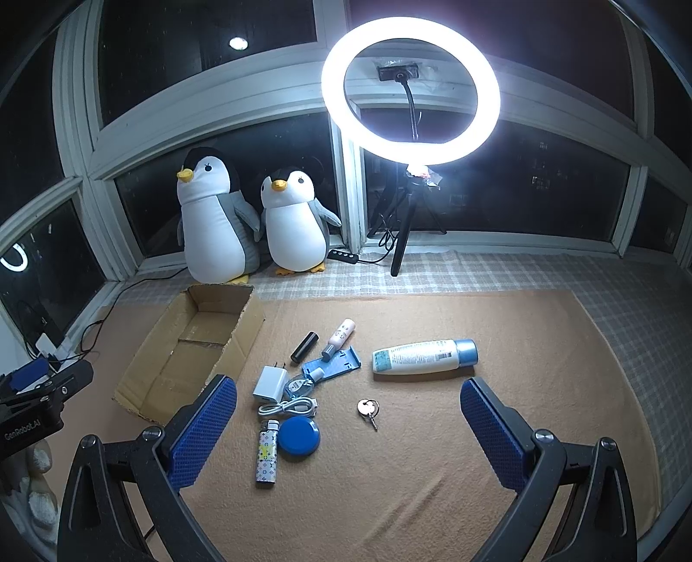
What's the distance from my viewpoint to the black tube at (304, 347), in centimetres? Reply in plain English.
The black tube at (304, 347) appears at a camera distance of 38 cm.
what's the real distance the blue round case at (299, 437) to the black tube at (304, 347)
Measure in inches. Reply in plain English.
The blue round case at (299, 437) and the black tube at (304, 347) sit about 5 in from each other.
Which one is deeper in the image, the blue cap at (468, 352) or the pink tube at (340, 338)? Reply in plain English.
Between the blue cap at (468, 352) and the pink tube at (340, 338), the one that lies farther from the camera is the pink tube.
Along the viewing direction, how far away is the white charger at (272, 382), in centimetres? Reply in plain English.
The estimated depth of the white charger at (272, 382) from the camera is 33 cm.
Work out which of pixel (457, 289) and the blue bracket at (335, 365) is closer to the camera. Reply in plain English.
Of the two, pixel (457, 289) and the blue bracket at (335, 365), the one nearest the camera is the blue bracket at (335, 365).
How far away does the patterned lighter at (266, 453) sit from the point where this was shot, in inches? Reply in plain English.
The z-distance from the camera to the patterned lighter at (266, 453) is 10 in.
